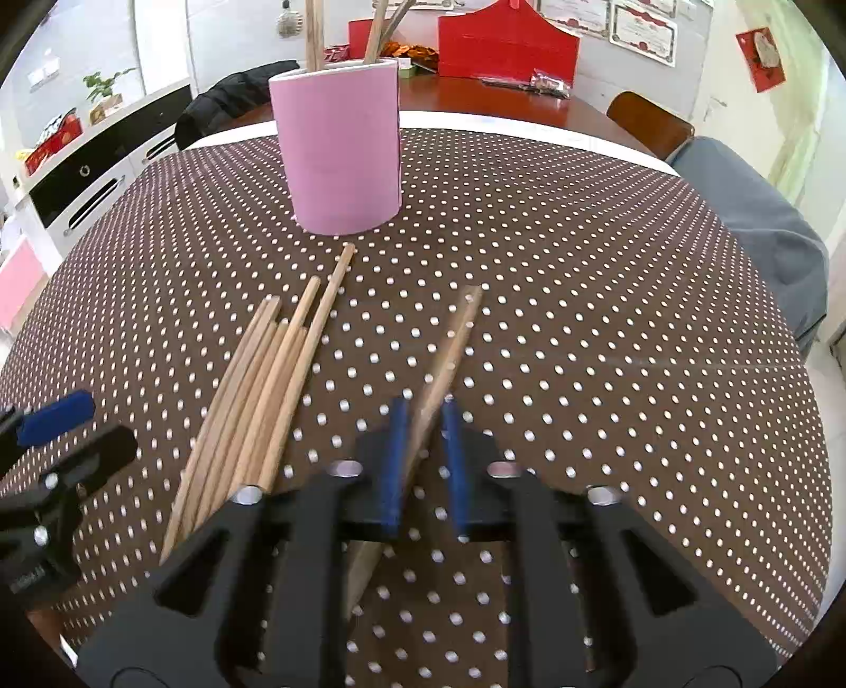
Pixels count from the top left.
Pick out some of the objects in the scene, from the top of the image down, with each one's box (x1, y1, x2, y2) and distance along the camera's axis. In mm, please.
pink cup: [269, 60, 401, 236]; 149 mm
brown wooden chair: [606, 92, 694, 160]; 541 mm

